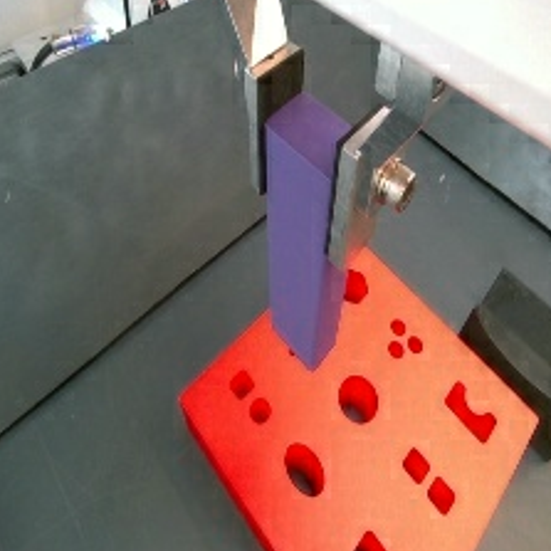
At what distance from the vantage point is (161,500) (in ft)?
1.119

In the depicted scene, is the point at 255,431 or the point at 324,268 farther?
the point at 255,431

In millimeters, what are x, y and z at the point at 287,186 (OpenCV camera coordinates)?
(4, -24, 138)

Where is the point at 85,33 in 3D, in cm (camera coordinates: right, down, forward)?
(-33.1, -31.6, 68.0)

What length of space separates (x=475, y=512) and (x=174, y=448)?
26.3 centimetres

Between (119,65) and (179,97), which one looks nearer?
(119,65)

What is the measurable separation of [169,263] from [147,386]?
10.6cm

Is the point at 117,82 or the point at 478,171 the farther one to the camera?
the point at 478,171

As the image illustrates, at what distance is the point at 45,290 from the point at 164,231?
124 mm

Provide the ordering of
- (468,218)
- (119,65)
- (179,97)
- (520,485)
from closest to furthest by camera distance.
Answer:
(520,485)
(119,65)
(179,97)
(468,218)

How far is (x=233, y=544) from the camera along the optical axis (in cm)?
32.6

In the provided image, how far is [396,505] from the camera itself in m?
0.298

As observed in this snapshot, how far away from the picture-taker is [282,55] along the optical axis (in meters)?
0.131

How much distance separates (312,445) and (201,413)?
9.6 cm

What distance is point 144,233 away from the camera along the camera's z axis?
42.2 cm

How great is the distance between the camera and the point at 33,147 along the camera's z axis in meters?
0.363

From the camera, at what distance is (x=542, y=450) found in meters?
0.364

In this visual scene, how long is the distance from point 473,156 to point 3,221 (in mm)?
579

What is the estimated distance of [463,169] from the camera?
1.860 ft

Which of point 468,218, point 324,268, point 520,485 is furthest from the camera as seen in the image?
point 468,218

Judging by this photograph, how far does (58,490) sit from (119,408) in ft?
0.234

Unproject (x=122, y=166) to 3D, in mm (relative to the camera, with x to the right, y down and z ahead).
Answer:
(-159, -85, 406)

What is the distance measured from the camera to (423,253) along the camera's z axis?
0.488 metres
